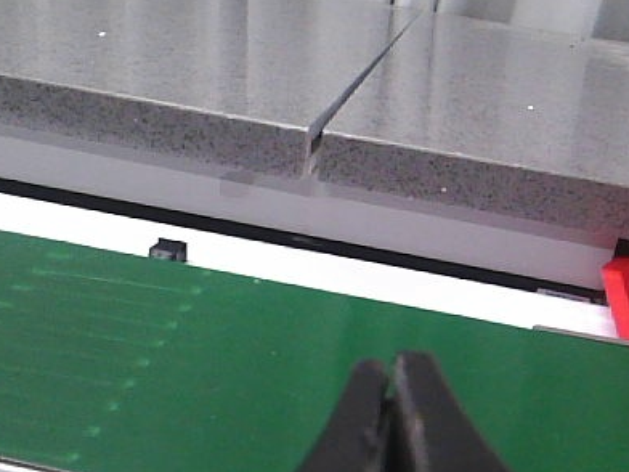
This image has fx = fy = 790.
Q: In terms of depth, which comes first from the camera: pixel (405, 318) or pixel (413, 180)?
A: Pixel (405, 318) is closer.
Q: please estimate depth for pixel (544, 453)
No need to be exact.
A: About 30 cm.
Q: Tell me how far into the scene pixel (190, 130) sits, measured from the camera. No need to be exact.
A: Somewhere near 56 cm.
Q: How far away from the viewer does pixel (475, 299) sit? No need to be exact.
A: The depth is 54 cm.
